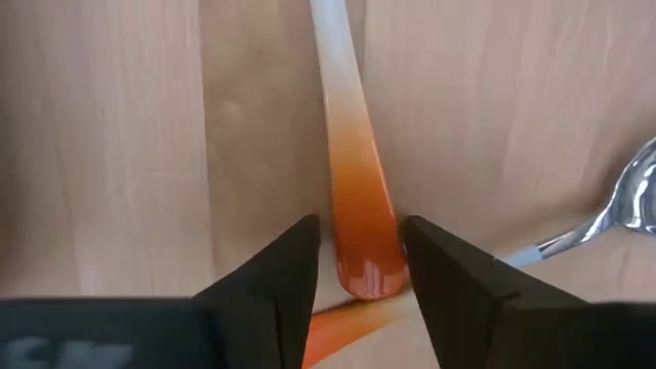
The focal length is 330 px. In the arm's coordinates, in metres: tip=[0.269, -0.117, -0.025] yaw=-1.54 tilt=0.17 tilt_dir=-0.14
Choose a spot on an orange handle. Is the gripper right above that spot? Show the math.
Orange handle: at (353, 185)
Spot straight below the gripper: (358, 239)
Offset right in the image ≈ -0.003 m
Offset up in the image ≈ 0.021 m
Image right, in the arm's axes = (cos(yaw), sin(yaw)) = (cos(-1.54), sin(-1.54)) = (0.031, -1.000)
Image up, in the arm's axes = (-sin(yaw), cos(yaw)) = (1.000, 0.031)
Move = offset right × image right + offset up × image up = -0.003 × (0.031, -1.000) + 0.021 × (1.000, 0.031) = (0.021, 0.004) m
New position = tip + move = (0.269, -0.117) + (0.021, 0.004) = (0.290, -0.113) m
Distance to move = √(0.021² + 0.004²) = 0.021 m
Lined up (within 0.02 m)? 0.021 ≥ 0.02, so no
